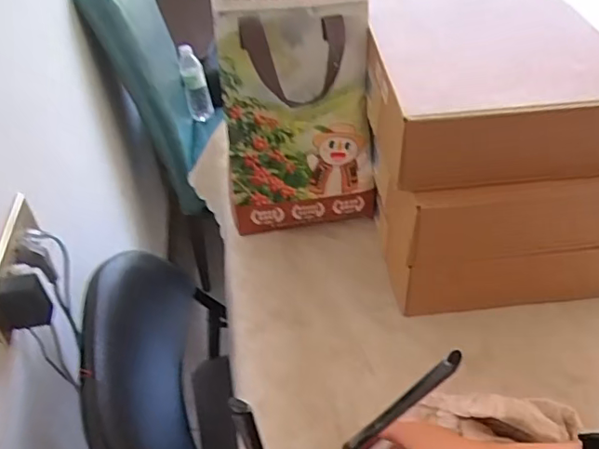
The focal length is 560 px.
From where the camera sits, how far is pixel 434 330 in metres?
0.63

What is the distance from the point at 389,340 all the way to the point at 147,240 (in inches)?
36.75

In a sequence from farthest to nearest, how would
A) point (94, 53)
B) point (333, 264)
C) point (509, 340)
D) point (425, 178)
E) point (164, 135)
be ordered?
point (164, 135)
point (94, 53)
point (333, 264)
point (509, 340)
point (425, 178)

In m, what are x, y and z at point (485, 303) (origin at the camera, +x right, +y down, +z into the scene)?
(0.218, 0.092, 0.644)

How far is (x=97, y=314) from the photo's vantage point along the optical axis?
0.68 metres

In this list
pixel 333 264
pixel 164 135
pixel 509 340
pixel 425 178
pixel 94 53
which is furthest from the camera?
pixel 164 135

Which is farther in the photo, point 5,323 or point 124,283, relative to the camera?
point 124,283

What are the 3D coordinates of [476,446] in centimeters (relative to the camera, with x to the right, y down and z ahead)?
(13.5, 17.0, 42.0)

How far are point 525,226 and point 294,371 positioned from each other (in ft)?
0.94

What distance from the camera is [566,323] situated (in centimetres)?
64.2

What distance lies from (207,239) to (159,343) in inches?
28.83

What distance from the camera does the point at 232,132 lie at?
681 millimetres

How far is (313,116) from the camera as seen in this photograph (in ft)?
2.22

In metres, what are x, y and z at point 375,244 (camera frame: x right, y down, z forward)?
(0.103, 0.028, 0.754)

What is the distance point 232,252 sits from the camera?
73.5 centimetres

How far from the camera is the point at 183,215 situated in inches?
55.79

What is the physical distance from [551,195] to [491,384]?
0.21 meters

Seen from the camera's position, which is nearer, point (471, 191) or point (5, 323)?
point (471, 191)

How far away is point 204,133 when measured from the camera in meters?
1.60

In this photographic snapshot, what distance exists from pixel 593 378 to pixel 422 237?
9.26 inches

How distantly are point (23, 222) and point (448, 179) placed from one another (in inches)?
20.69

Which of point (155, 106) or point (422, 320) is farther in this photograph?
point (155, 106)

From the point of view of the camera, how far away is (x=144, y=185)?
1.35 m
